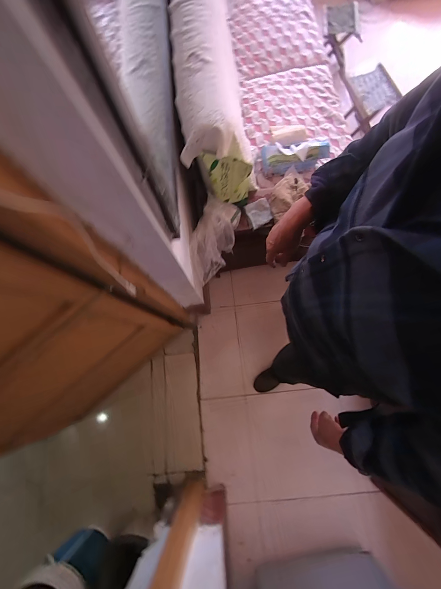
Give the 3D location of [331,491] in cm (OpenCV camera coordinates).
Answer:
(54.4, 96.2, 121.7)

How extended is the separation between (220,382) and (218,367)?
8.4 centimetres

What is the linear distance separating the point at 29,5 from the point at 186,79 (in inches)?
28.33

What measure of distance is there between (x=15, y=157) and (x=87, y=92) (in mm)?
119

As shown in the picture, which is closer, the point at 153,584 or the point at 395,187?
the point at 395,187

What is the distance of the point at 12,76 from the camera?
21.8 cm

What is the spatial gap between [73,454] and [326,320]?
1.568 metres

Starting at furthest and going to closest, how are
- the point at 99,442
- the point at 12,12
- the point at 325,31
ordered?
the point at 325,31, the point at 99,442, the point at 12,12

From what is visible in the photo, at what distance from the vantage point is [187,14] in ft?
2.700

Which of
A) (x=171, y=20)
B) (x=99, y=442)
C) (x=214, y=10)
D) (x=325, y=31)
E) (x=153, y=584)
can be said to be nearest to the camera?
(x=153, y=584)

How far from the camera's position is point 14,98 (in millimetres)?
238

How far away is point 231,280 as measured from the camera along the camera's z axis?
146.9 cm

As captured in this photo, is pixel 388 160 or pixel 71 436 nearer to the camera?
pixel 388 160

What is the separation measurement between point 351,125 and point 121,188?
1.874 metres

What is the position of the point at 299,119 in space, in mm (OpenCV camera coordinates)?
(389, -860, 1225)

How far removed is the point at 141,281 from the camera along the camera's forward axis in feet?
2.169

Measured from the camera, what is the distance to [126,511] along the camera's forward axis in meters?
1.160

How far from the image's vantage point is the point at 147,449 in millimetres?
1304

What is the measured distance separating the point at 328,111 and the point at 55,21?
142.3cm

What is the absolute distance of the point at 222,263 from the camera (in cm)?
94.4

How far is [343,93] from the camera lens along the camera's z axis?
173.0 centimetres

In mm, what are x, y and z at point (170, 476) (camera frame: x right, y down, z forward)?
(-252, 915, 1249)

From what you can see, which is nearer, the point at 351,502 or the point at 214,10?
the point at 214,10
